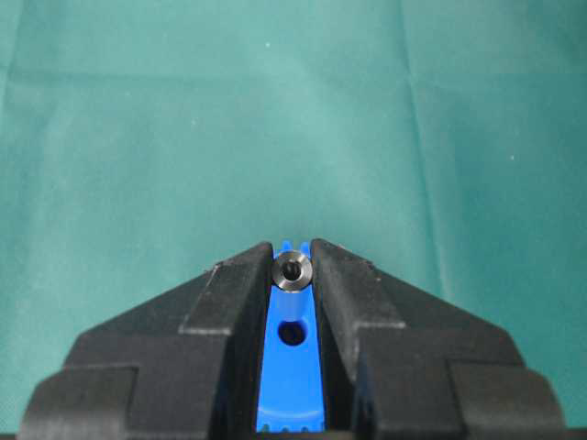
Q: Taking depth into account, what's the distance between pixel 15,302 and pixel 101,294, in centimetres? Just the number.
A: 4.1
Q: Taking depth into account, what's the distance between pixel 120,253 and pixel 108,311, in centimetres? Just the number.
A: 3.0
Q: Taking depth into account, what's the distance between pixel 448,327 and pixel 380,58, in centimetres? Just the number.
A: 28.1
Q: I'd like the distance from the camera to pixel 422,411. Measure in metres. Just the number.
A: 0.077
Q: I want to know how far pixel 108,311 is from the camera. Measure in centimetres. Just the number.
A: 29.3
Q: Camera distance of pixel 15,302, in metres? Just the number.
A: 0.291
